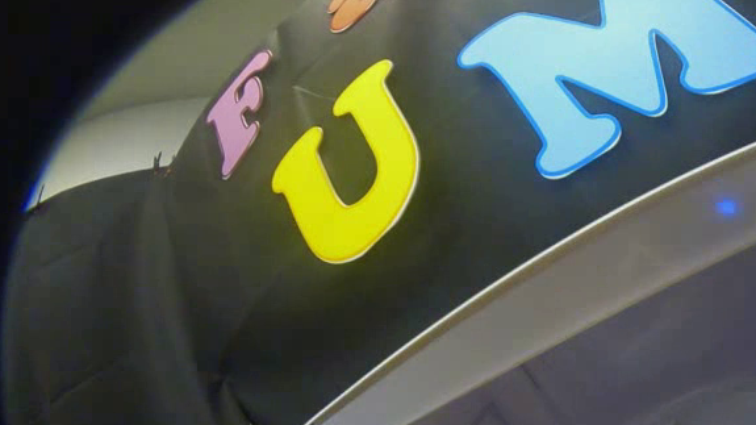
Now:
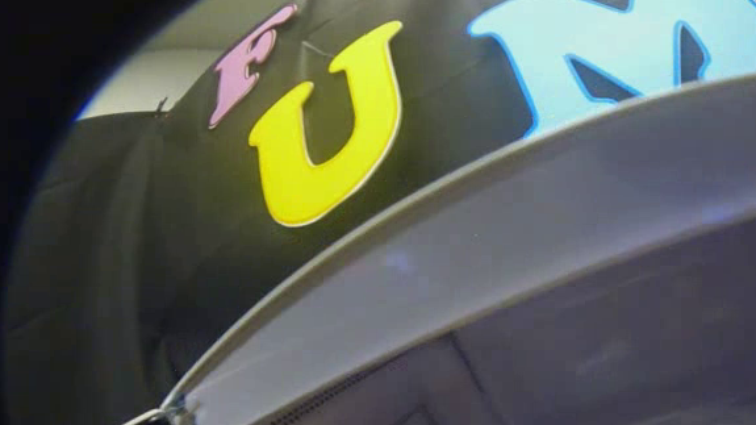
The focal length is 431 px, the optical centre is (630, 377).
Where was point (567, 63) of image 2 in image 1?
[559, 85]
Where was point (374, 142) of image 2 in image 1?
[400, 179]
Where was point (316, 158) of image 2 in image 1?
[347, 199]
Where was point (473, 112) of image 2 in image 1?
[485, 140]
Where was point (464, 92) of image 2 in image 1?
[472, 122]
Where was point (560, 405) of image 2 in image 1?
[610, 390]
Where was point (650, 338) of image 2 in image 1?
[676, 326]
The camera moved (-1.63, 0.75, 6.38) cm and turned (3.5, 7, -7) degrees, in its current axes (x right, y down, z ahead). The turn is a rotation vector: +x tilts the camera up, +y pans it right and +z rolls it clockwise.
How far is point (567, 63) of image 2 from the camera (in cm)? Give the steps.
In image 1: (559, 85)
Lens distortion: too large to triangulate
Estimated depth ≈ 34.2 cm
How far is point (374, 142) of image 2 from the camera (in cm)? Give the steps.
In image 1: (400, 179)
Lens distortion: too large to triangulate
Estimated depth ≈ 37.9 cm
